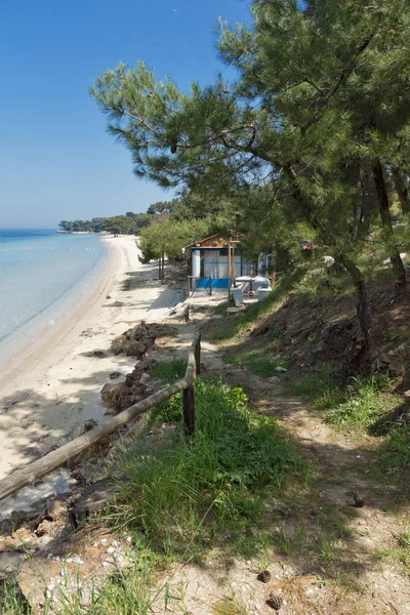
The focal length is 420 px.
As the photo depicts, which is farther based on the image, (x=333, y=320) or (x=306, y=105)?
(x=333, y=320)

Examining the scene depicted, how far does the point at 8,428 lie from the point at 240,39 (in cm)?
889

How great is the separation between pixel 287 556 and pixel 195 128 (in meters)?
4.19

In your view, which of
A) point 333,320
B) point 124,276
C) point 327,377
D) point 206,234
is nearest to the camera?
point 327,377

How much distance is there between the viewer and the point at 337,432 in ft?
16.9

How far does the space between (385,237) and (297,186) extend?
1.21 metres

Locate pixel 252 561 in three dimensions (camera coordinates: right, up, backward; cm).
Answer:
(31, -167, -277)

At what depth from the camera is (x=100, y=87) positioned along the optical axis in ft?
16.7

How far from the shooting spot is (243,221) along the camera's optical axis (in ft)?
18.9

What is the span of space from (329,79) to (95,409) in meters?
8.12

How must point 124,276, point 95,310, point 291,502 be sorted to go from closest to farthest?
point 291,502 → point 95,310 → point 124,276

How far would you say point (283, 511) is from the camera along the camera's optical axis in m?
3.29

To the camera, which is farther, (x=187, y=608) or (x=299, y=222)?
(x=299, y=222)

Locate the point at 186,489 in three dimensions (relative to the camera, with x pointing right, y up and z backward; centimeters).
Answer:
(-14, -139, -321)

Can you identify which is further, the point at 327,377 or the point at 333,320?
the point at 333,320

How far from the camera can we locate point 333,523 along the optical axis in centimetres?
323

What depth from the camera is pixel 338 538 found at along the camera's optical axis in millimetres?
3035

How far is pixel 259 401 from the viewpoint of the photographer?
6.76m

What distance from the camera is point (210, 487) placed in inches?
132

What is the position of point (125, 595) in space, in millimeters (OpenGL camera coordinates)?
(-438, -1584, -2314)

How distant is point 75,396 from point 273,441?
7983 millimetres

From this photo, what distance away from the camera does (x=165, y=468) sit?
3232mm

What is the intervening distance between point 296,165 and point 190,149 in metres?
1.31
